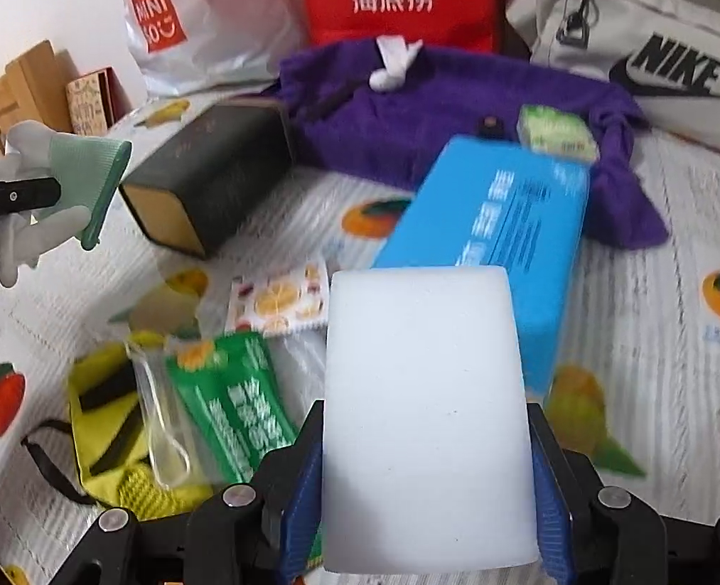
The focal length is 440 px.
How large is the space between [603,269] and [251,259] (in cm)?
23.0

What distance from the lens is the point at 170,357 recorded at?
21.4cm

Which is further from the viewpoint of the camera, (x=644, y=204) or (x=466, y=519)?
(x=644, y=204)

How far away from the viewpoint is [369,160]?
315mm

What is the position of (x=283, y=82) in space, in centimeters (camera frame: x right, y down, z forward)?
(-8.6, -21.7, 41.6)

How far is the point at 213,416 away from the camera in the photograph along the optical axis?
0.633ft

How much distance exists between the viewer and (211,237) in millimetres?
292

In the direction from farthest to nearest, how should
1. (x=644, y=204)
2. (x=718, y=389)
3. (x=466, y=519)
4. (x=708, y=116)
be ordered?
(x=708, y=116)
(x=644, y=204)
(x=718, y=389)
(x=466, y=519)

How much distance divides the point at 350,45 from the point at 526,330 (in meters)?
0.438

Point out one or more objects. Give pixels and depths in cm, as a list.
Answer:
- green packet (232, 407): 19.8 cm
- Nike bag (667, 60): 28.9 cm
- dark box (212, 172): 27.5 cm
- yellow pouch (112, 422): 20.2 cm
- purple cloth (453, 102): 39.2 cm
- white foam block (425, 399): 10.3 cm

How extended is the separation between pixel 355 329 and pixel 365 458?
0.034 m

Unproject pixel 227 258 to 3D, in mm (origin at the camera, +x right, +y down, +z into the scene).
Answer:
(-94, -24, 297)

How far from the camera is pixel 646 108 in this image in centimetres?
33.3

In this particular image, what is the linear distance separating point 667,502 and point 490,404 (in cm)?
13.3

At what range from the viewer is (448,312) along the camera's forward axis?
4.52 inches

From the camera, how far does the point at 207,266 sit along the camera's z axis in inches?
11.62

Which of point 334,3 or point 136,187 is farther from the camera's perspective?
point 334,3

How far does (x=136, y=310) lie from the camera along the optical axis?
279mm
